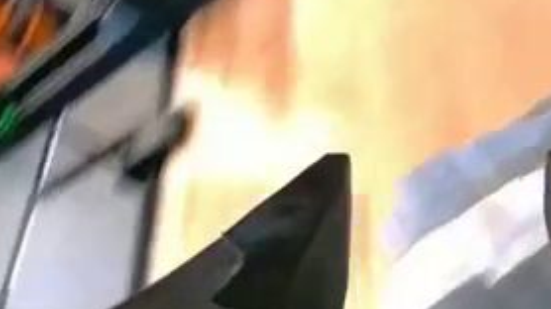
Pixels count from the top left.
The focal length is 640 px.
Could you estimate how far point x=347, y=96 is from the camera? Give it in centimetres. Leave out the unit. 28.6
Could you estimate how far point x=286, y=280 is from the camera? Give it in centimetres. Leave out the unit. 6.6
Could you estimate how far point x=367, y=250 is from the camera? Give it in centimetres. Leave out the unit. 23.9
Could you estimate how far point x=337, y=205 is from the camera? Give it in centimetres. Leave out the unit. 8.8
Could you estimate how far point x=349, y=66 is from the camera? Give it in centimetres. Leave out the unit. 29.4
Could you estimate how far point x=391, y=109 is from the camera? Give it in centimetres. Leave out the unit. 26.1
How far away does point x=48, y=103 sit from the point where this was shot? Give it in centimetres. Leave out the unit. 51.9
